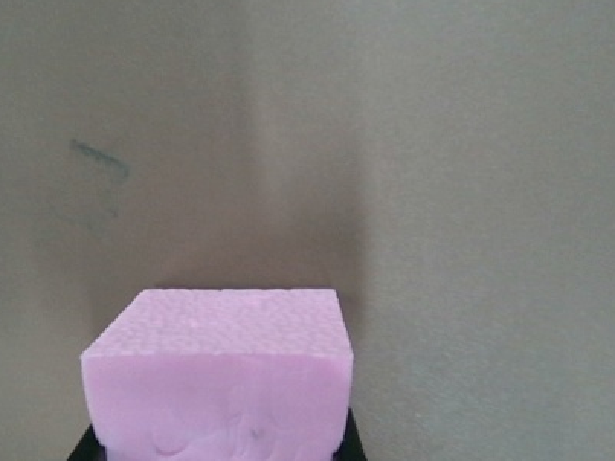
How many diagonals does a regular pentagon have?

Five

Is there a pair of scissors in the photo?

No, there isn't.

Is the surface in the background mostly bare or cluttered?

Mostly bare

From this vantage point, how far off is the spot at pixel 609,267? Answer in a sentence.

The z-distance from the camera to the spot at pixel 609,267 is 7.4 inches.

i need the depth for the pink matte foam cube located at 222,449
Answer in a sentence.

The camera sees the pink matte foam cube located at 222,449 at a depth of 5.0 inches.

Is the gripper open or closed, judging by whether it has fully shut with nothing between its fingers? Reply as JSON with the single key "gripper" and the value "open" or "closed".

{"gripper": "open"}

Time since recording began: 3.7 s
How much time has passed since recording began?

3.7 seconds have passed since recording began.

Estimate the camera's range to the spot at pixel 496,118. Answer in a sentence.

Measured from the camera, the spot at pixel 496,118 is 7.1 inches away.

